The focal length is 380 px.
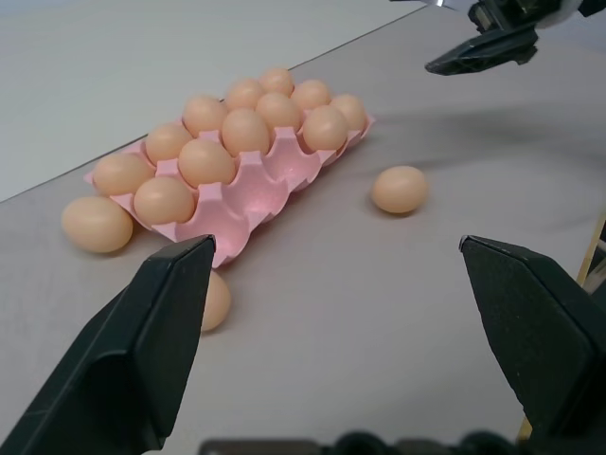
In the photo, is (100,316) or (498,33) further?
(498,33)

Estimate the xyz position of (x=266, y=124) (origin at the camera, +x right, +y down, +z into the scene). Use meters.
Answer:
(-0.032, -0.091, 0.323)

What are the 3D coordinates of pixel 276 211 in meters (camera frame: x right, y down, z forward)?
(-0.020, -0.013, 0.273)

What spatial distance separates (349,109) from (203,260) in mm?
285

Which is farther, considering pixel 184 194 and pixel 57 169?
pixel 57 169

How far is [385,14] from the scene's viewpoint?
65.1 centimetres

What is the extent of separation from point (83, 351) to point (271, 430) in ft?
0.512

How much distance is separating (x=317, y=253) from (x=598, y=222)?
242 mm

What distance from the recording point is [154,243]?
0.896 ft

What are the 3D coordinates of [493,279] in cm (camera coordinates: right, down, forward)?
(4.5, 1.2, 8.8)

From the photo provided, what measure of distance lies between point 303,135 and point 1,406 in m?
0.262

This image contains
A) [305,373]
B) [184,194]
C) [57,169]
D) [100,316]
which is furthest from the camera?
[57,169]

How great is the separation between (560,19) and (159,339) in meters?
0.356

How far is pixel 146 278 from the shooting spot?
72 mm

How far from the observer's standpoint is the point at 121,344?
0.059 m

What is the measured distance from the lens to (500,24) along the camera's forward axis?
282mm

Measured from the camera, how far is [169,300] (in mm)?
70

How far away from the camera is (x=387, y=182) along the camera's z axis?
293 mm

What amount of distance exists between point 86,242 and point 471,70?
31.7 centimetres

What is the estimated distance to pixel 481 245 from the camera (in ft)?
0.303

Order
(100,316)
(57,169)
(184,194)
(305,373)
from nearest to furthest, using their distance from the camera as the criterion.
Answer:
1. (100,316)
2. (305,373)
3. (184,194)
4. (57,169)

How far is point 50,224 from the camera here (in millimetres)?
278
